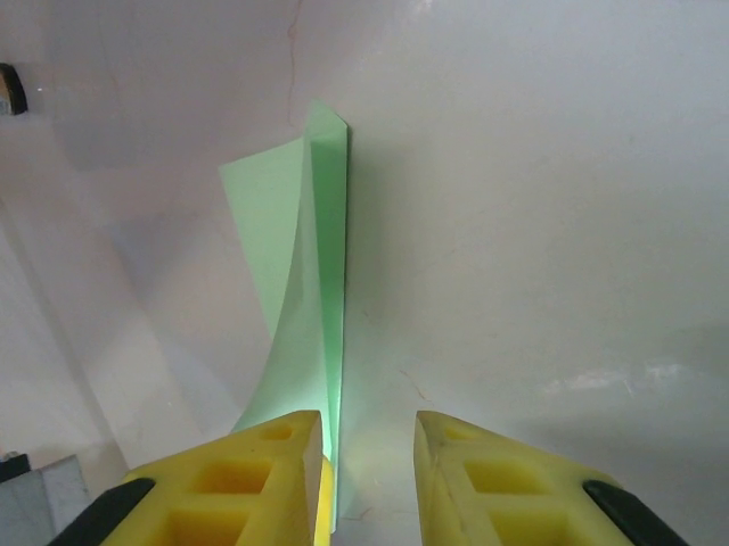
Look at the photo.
Operator: I'd like the distance from the camera to the surface at 340,416.
Robot: roughly 19.8cm
Operator: What's nearer the camera in this picture, the surface at 496,75 or the surface at 165,155?
Robot: the surface at 496,75
Operator: Between the surface at 649,174 and the surface at 340,416, how far is it?
Robot: roughly 15.4cm
Operator: Is the surface at 599,106 nearer to the camera than the surface at 387,106, or the other way round?
Robot: the surface at 599,106
Operator: Tell me how far into the scene the surface at 620,329 sits, measured from the camera.
Robot: roughly 10.2cm
Operator: distance camera the surface at 649,174
Robot: roughly 8.8cm
Operator: What's the 3D distance the surface at 620,329 to the surface at 387,106?
Robot: roughly 8.3cm
